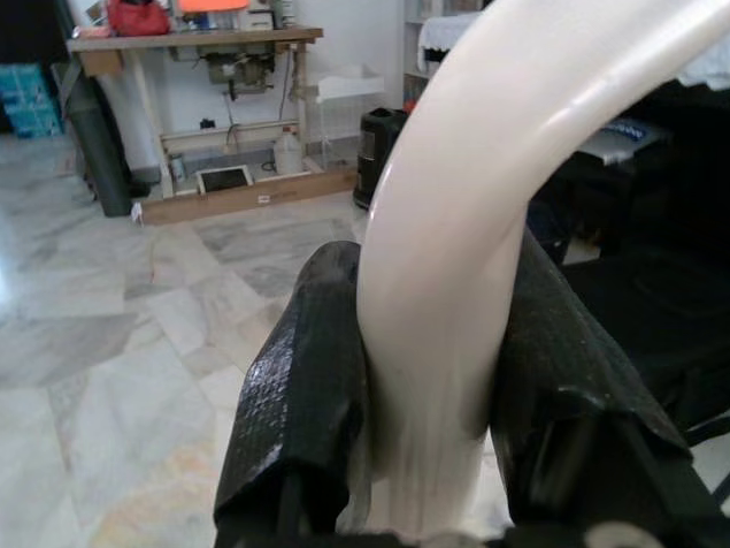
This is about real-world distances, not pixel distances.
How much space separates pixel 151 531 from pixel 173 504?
0.178 feet

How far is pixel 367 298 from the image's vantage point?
6.4 cm

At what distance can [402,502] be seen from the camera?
8.2 cm

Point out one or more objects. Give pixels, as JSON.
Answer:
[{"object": "curved dustpan handle", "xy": [458, 275]}]

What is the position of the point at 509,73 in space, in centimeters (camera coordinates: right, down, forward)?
(2.4, -3.4, 7.8)

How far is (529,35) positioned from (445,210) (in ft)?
0.10

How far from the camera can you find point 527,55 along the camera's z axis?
0.08 metres

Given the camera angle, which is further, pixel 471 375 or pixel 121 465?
pixel 121 465

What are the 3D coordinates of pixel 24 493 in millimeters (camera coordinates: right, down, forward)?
(-665, 428, 917)

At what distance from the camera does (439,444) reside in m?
0.07

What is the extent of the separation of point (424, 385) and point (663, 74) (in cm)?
6.3

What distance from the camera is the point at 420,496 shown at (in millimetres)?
83

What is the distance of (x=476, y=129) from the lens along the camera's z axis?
81 mm

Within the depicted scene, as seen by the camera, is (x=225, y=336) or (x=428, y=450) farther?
(x=225, y=336)

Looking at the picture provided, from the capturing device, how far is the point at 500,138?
7.9 cm

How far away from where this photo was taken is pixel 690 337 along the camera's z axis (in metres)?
0.89

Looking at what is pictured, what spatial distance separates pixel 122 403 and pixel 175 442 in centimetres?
20.1

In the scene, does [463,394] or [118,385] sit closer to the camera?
[463,394]
